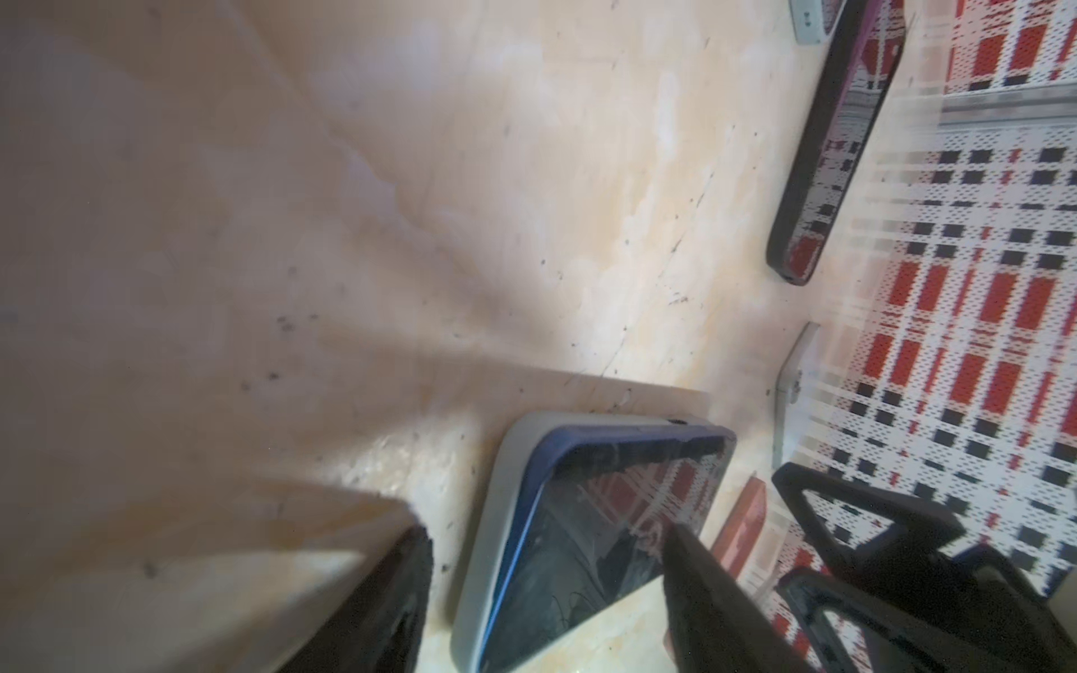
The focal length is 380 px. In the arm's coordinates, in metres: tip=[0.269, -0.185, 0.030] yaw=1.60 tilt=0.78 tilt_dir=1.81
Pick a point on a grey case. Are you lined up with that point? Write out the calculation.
Grey case: pixel (495, 512)
Where the gripper would land if it went straight down: (527, 537)
Offset right in the image ~ -0.003 m
Offset up in the image ~ 0.003 m
Image right, in the arm's axes = (cos(yaw), sin(yaw)) = (cos(1.60), sin(1.60)) = (-0.029, 1.000)
Image up, in the arm's axes = (-sin(yaw), cos(yaw)) = (-1.000, -0.029)
Move = offset right * image right + offset up * image up = -0.003 * (-0.029, 1.000) + 0.003 * (-1.000, -0.029) = (-0.003, -0.003) m
Target = tip + move = (0.269, -0.185) + (-0.003, -0.003) = (0.266, -0.188) m
Length of the move = sqrt((-0.003)**2 + (-0.003)**2) = 0.004 m
Lined up (within 0.02 m)? 0.004 < 0.02, so yes
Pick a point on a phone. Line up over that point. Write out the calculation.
Phone: pixel (588, 547)
Where the gripper would land if it went straight down: (527, 537)
Offset right in the image ~ 0.023 m
Offset up in the image ~ -0.020 m
Image right, in the arm's axes = (cos(yaw), sin(yaw)) = (cos(1.60), sin(1.60)) = (-0.029, 1.000)
Image up, in the arm's axes = (-sin(yaw), cos(yaw)) = (-1.000, -0.029)
Move = offset right * image right + offset up * image up = 0.023 * (-0.029, 1.000) + (-0.020) * (-1.000, -0.029) = (0.019, 0.024) m
Target = tip + move = (0.269, -0.185) + (0.019, 0.024) = (0.288, -0.161) m
Length of the move = sqrt(0.019**2 + 0.024**2) = 0.031 m
Already lined up (within 0.02 m)? 0.031 >= 0.02, so no
